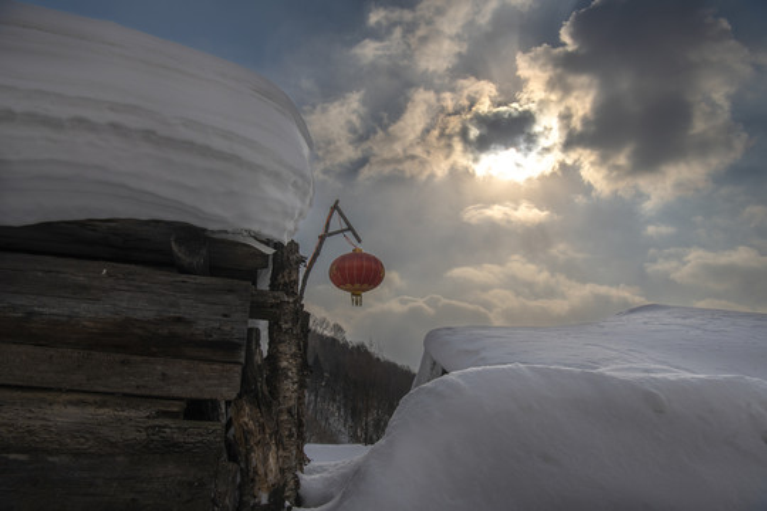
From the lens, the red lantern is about 13 feet away.
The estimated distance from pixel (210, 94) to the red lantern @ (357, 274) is 9 feet.
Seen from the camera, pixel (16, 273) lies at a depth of 4 feet.
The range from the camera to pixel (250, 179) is 4 feet.
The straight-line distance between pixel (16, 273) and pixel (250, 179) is 2 feet.
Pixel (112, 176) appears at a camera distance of 4 feet.
